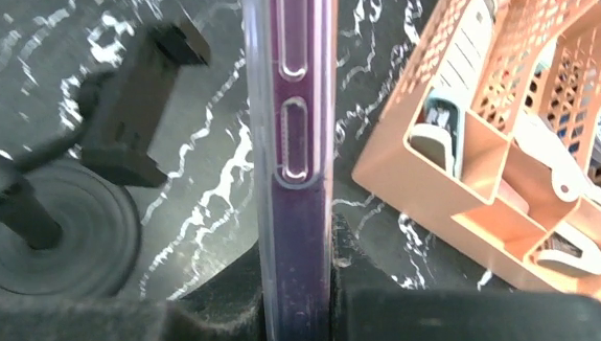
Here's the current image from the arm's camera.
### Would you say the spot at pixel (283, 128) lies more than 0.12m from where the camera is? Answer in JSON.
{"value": false}

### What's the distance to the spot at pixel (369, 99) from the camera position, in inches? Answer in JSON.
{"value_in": 16.9}

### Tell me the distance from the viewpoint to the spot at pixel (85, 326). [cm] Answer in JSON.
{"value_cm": 3.3}

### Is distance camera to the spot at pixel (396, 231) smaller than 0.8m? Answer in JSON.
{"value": true}

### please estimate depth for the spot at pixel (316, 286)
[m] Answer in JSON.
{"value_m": 0.075}

